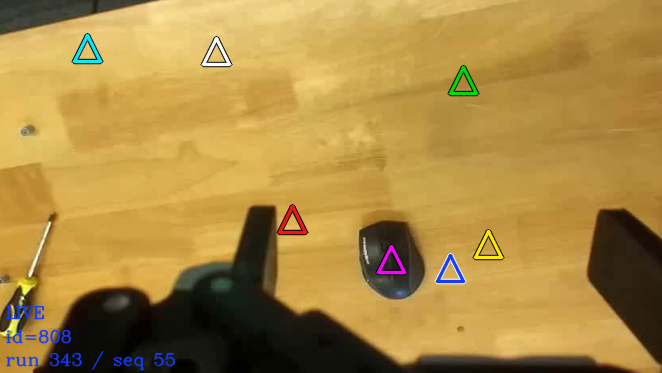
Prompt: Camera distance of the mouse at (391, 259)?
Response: 26.2 in

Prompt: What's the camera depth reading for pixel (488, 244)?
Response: 26.7 in

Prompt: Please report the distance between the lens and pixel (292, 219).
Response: 27.1 in

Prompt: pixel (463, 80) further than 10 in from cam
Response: yes

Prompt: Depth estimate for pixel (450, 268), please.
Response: 27.4 in

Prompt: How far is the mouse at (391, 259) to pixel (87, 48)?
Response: 16.0 in

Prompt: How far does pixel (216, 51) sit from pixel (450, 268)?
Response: 14.3 in

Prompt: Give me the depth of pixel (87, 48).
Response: 24.6 in

